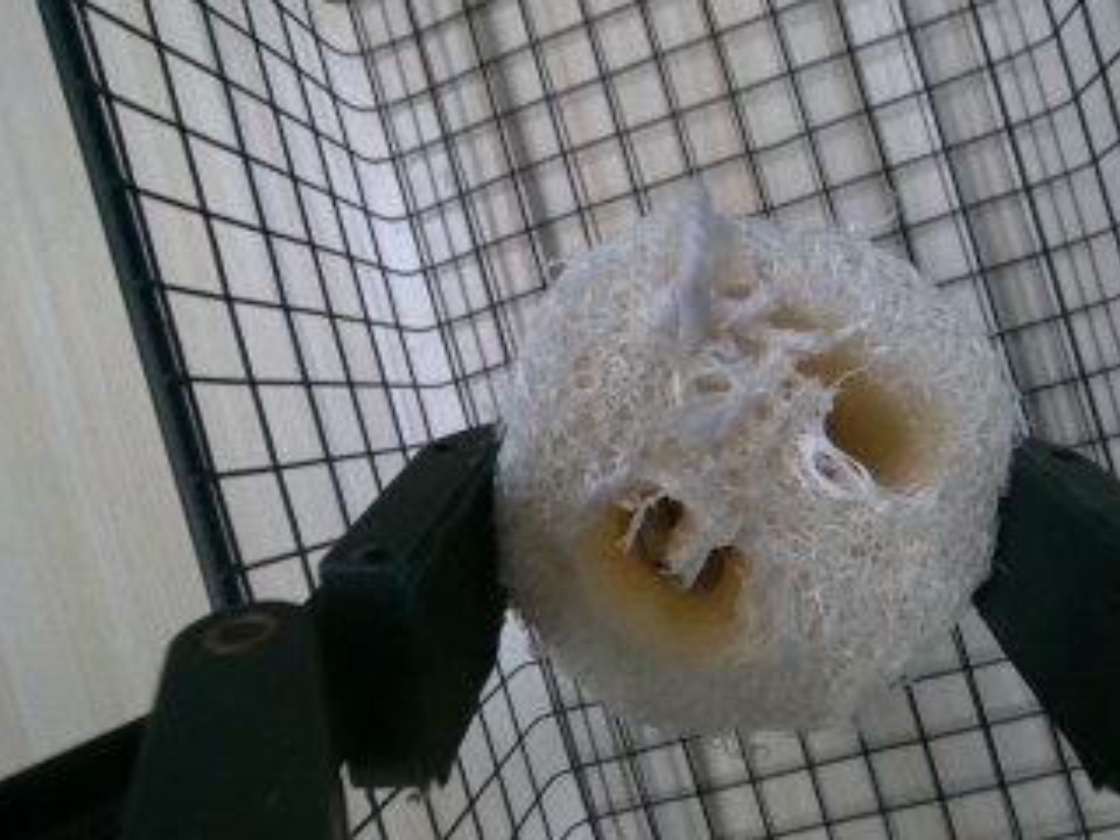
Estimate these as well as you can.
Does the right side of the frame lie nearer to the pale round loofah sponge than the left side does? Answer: Yes
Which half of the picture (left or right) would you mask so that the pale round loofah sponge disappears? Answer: Right
